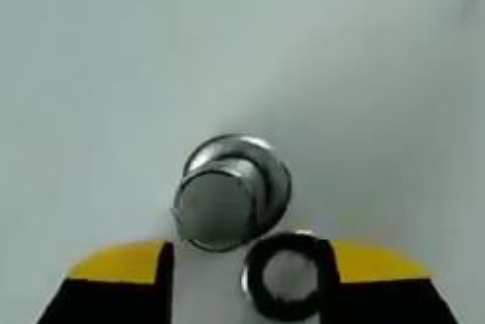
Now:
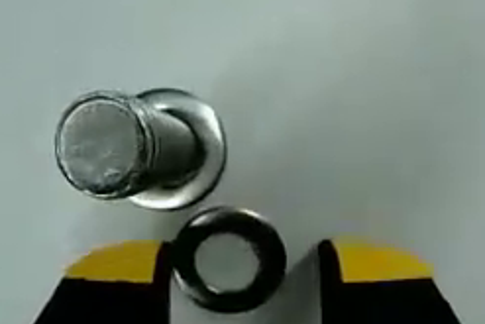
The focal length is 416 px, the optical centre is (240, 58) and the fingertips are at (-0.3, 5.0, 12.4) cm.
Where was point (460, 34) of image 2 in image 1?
[479, 59]
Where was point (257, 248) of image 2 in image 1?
[307, 261]
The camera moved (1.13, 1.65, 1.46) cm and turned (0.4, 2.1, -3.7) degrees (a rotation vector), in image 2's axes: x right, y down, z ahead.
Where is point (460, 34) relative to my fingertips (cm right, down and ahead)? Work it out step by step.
Match in image 1: (479, 59)
Lens distortion: too large to triangulate
Depth by eye ≈ 13.8 cm
Right of the camera ≈ 8.1 cm
Down from the camera ≈ -0.9 cm
From the fingertips = (right, down, depth) - fingertips = (8.1, -0.9, 13.8) - (-0.3, 5.0, 12.4) = (8.4, -5.9, 1.4) cm
Is that point where the fingertips would close? no
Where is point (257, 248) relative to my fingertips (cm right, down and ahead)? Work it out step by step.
Match in image 1: (307, 261)
Lens distortion: too large to triangulate
Depth by eye ≈ 12.3 cm
Right of the camera ≈ 0.5 cm
Down from the camera ≈ 6.1 cm
From the fingertips = (right, down, depth) - fingertips = (0.5, 6.1, 12.3) - (-0.3, 5.0, 12.4) = (0.8, 1.1, -0.1) cm
Is that point where the fingertips would close? maybe
